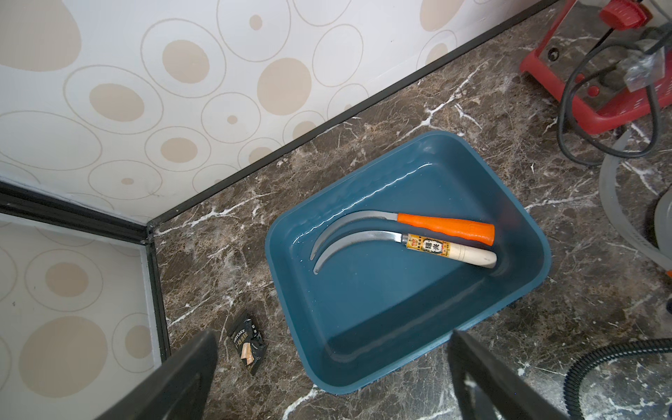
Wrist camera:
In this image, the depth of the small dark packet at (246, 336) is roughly 37.8 cm.
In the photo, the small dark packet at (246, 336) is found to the left of the gripper.
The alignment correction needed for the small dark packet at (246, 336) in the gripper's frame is 14.0 cm left and 25.3 cm down.
